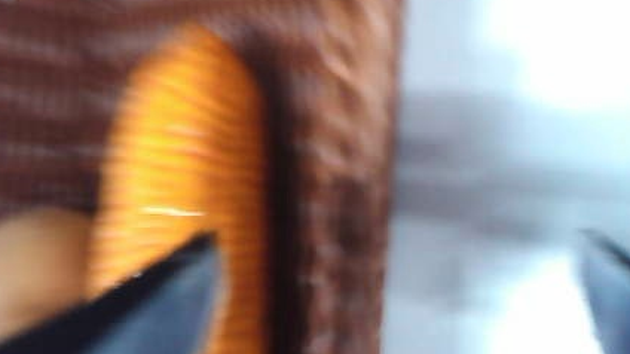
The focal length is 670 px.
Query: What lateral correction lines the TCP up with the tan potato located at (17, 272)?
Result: 11.4 cm left
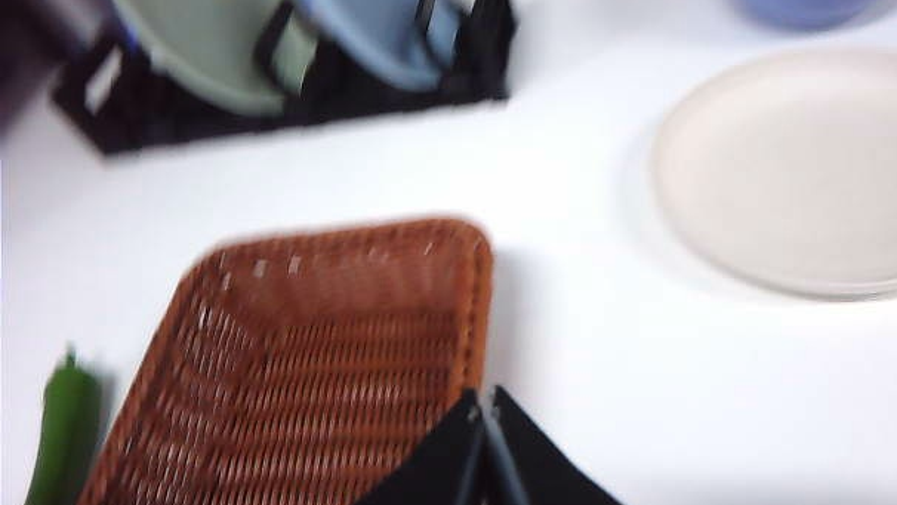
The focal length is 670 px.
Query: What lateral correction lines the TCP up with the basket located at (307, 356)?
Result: 11.2 cm left
